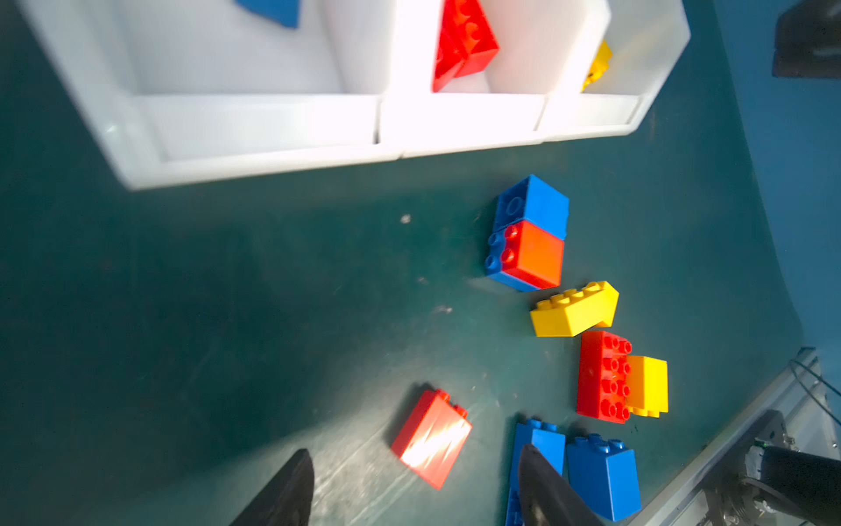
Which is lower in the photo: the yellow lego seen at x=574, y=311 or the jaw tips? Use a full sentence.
In the photo, the jaw tips appear lower than the yellow lego seen at x=574, y=311.

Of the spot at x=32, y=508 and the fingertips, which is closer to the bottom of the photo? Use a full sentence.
The spot at x=32, y=508 is nearer the bottom of the photo than the fingertips.

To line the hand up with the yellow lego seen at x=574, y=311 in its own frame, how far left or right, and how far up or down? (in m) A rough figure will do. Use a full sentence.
Aligning the claw with the yellow lego seen at x=574, y=311 in the tool frame takes 0.11 m right and 0.02 m down.

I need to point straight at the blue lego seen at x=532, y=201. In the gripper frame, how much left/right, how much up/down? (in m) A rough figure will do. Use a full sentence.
The in-plane displacement from the gripper axis to the blue lego seen at x=532, y=201 amounts to 0.08 m right and 0.04 m up.

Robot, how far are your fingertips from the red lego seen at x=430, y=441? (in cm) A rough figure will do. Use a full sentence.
Measured at the fingertips, my distance to the red lego seen at x=430, y=441 is 8 cm.

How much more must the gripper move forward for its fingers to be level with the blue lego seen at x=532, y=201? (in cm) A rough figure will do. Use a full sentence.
The remaining forward travel before the fingers are even with the blue lego seen at x=532, y=201 is 13 cm.

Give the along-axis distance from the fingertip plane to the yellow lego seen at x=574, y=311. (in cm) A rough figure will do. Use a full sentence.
The yellow lego seen at x=574, y=311 lies ahead of the gripper tips, along the gripper axis, by 11 cm.

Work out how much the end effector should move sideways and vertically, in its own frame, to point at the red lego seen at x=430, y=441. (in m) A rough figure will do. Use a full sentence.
To center the red lego seen at x=430, y=441 on the tool axis, the gripper moves 0.01 m right and 0.06 m down.

